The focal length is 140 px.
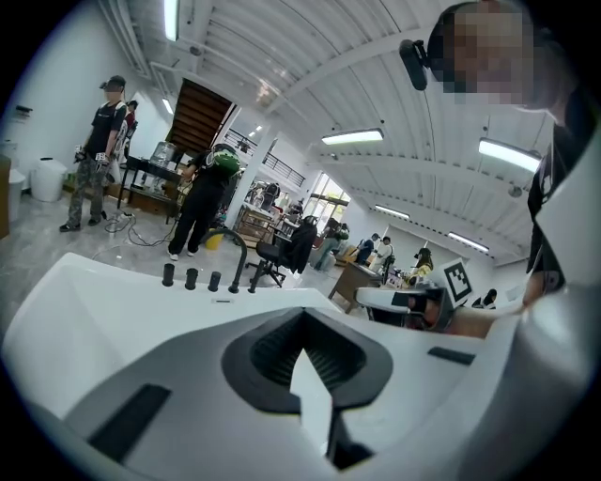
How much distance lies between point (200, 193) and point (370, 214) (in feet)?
13.001

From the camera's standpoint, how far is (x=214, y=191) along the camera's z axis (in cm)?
123.5

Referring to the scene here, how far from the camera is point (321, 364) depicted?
0.262 ft

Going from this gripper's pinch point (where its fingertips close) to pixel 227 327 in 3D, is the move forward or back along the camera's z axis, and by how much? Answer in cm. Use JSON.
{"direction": "back", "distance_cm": 4.2}

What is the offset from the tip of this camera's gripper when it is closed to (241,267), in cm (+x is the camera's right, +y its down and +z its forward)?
(-26.3, 7.4, 47.7)

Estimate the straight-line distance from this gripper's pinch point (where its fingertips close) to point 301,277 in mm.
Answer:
2349

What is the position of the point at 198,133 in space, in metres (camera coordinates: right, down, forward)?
(-2.301, -2.371, 2.366)

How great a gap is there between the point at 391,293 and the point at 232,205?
286.9 cm

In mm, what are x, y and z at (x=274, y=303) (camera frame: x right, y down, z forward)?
(-130, 336, 680)

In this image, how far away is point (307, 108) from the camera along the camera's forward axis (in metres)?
1.784

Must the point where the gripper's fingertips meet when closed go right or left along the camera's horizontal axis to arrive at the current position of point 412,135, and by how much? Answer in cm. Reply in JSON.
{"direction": "right", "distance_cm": 139.1}

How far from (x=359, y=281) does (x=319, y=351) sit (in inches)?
76.04

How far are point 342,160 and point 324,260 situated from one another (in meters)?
2.182

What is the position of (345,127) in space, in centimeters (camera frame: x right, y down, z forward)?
(70.5, -174.5, 183.9)

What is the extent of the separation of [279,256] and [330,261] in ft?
6.034

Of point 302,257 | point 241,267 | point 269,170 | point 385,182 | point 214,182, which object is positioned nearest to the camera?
point 241,267

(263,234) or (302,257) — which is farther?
(263,234)

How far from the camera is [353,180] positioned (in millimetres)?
3465

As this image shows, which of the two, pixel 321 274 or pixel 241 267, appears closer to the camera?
pixel 241 267

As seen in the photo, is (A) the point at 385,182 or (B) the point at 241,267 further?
(A) the point at 385,182

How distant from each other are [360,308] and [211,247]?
8.226 feet

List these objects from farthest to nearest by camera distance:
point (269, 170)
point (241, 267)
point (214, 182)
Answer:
point (269, 170)
point (214, 182)
point (241, 267)

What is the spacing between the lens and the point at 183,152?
86.95 inches

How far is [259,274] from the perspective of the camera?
2.162ft

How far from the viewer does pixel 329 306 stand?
87.8 centimetres

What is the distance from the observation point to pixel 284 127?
2419 mm
